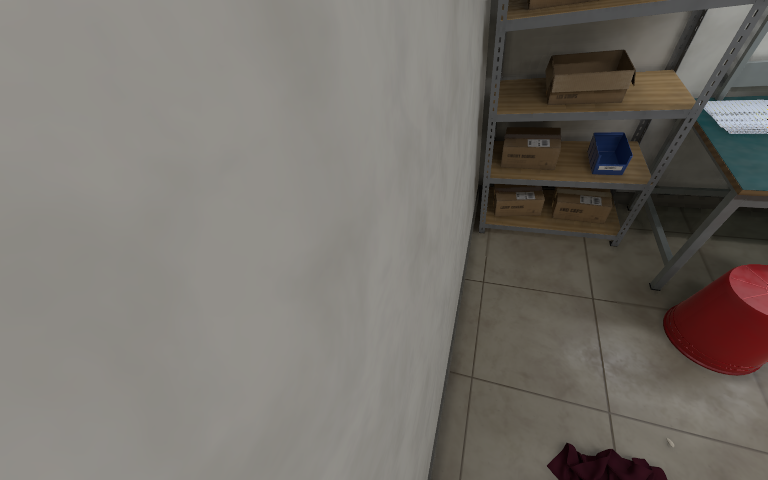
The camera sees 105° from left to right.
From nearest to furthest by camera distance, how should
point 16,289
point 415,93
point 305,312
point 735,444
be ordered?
point 16,289, point 305,312, point 415,93, point 735,444

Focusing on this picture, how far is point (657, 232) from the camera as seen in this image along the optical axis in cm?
168.1

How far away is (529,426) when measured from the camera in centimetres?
135.4

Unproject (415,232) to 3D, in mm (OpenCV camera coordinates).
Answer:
(56, -13, 525)

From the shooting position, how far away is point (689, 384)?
4.435 feet

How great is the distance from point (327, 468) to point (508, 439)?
139.5 cm

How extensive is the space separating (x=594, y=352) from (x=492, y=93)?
1.403 metres

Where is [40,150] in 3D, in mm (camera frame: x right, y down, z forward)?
(-98, -25, 84)

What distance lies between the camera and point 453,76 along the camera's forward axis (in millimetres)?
712

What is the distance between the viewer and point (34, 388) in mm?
88

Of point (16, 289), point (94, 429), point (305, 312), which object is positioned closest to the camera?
point (16, 289)

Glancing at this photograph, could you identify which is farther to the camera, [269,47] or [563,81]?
[563,81]

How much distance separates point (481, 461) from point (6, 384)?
163.0 centimetres

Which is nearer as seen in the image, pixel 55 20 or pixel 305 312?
pixel 55 20

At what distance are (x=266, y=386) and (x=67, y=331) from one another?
117mm

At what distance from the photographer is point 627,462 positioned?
3.866 feet

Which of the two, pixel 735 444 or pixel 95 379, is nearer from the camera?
pixel 95 379

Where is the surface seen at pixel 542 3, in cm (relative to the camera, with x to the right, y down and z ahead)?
(65.3, -97.4, 121.3)

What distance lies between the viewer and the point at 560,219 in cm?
199.0

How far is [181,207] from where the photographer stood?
124 mm

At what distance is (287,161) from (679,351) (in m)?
2.054

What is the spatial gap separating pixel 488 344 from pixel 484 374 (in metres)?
0.165

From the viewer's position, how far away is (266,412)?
19.1 cm
